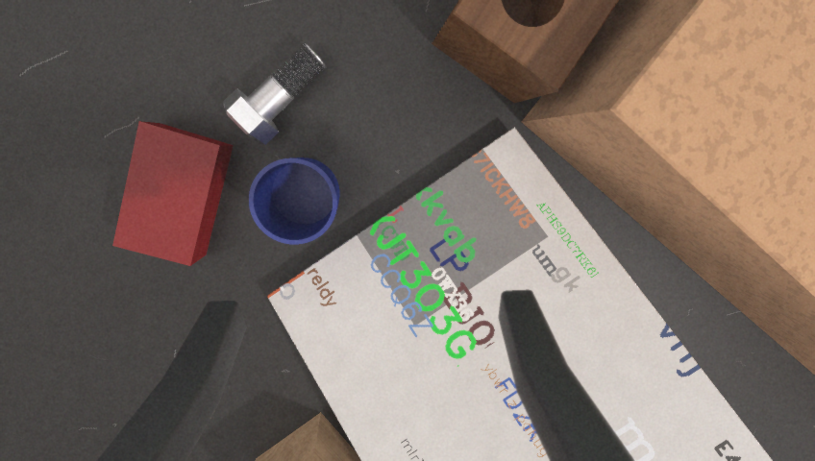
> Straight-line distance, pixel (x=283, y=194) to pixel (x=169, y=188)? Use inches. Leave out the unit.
1.6
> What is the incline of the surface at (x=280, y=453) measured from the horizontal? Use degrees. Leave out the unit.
90
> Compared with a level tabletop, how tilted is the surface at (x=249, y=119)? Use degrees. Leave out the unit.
0
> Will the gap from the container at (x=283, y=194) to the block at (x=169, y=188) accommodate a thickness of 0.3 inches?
Yes.
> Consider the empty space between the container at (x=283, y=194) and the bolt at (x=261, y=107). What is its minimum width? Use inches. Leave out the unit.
0.3
